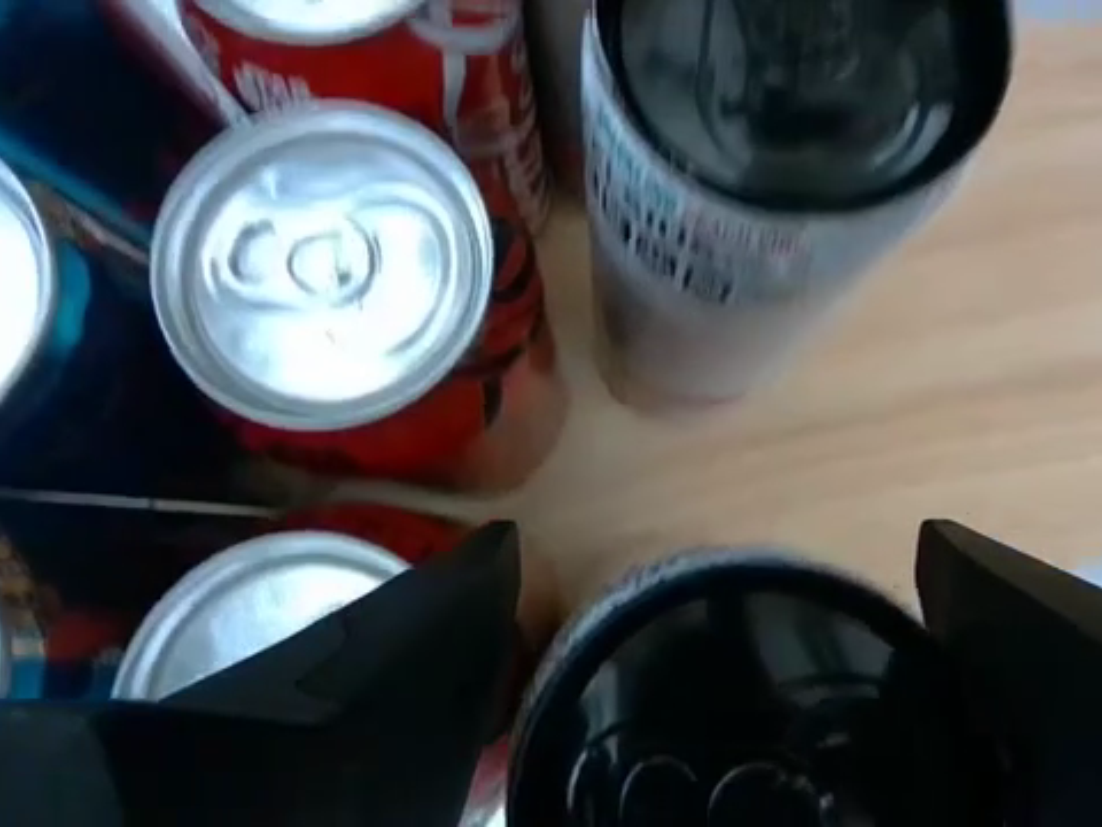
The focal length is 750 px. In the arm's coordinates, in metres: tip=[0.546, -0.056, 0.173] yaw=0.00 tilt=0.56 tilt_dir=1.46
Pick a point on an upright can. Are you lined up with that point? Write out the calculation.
Upright can: pixel (731, 704)
Where the gripper would land: (711, 549)
Error right in the picture ≈ -0.003 m
Error up in the picture ≈ -0.017 m
Picture right, in the arm's axes = (cos(yaw), sin(yaw)) = (cos(0.00), sin(0.00)) = (1.000, 0.000)
Picture up, in the arm's axes = (-sin(yaw), cos(yaw)) = (0.000, 1.000)
Move = error right × picture right + error up × picture up = -0.003 × (1.000, 0.000) + (-0.017) × (0.000, 1.000) = (-0.003, -0.017) m
Target = tip + move = (0.546, -0.056) + (-0.003, -0.017) = (0.543, -0.073) m
Distance to move = √((-0.003)² + (-0.017)²) = 0.017 m
Lined up (within 0.02 m)? 0.017 < 0.02, so yes
